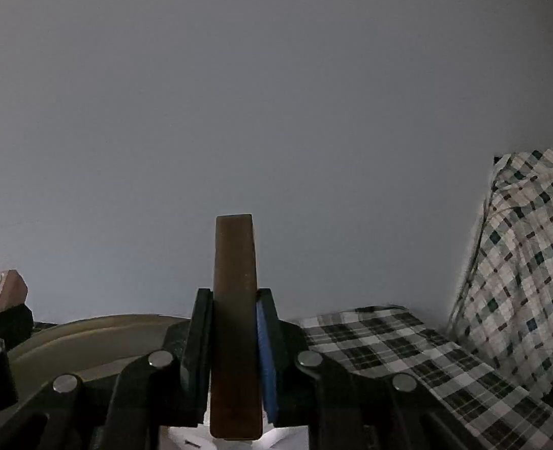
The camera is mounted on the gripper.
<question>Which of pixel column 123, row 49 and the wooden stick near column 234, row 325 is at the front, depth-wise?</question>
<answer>The wooden stick near column 234, row 325</answer>
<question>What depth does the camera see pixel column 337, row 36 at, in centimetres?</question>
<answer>38.0 cm</answer>
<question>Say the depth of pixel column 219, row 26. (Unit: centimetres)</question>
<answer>33.1 cm</answer>
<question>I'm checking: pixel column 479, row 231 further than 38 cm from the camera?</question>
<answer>Yes</answer>
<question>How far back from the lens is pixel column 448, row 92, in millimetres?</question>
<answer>466 mm</answer>
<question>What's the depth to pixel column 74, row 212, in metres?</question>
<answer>0.325 m</answer>
